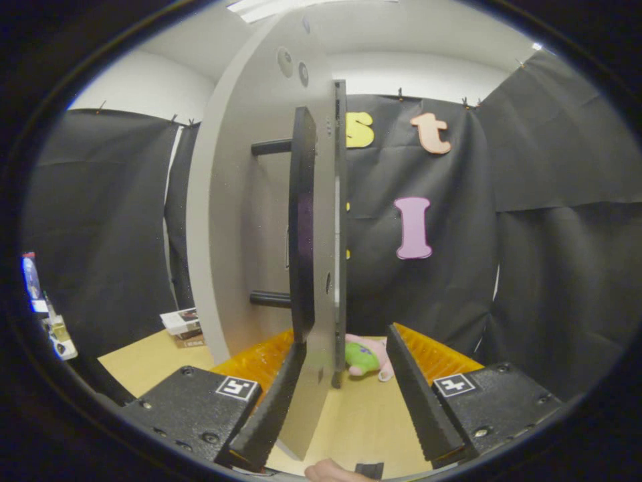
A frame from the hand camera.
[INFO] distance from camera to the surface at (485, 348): 72.7 cm
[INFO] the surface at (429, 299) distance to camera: 86.2 cm
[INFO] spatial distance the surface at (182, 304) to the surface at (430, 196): 151.2 cm
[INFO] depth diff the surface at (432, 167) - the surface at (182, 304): -26.2 cm
